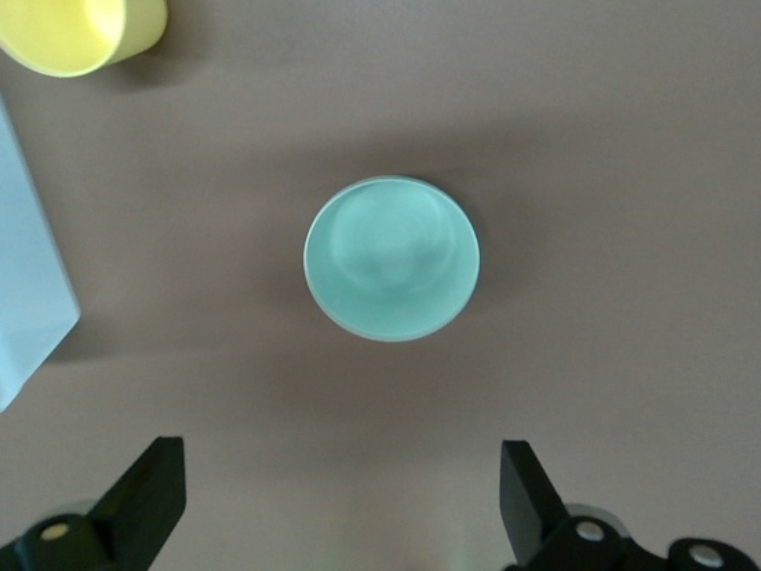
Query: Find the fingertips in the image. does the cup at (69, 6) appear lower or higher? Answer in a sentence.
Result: In the image, the cup at (69, 6) appears higher than the fingertips.
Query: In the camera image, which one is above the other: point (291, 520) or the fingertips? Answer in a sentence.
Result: In the camera image, the fingertips are above point (291, 520).
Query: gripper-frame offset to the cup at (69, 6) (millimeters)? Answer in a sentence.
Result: The hand-frame displacement from the fingertips to the cup at (69, 6) is 183 millimeters to the left, 196 millimeters up and 183 millimeters forward.
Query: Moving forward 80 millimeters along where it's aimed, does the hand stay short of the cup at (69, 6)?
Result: yep
